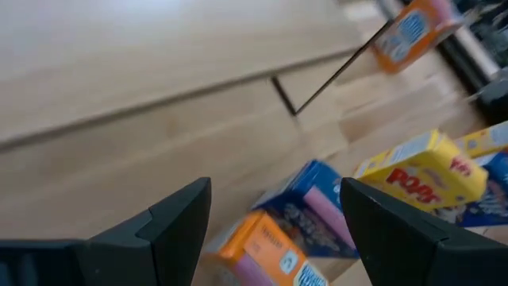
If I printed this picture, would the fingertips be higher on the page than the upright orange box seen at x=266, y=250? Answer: yes
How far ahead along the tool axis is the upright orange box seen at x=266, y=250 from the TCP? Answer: 1.4 in
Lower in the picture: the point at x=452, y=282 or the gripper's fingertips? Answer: the point at x=452, y=282
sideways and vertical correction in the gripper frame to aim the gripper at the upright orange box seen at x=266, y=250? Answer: left: 0.1 in, then down: 2.5 in
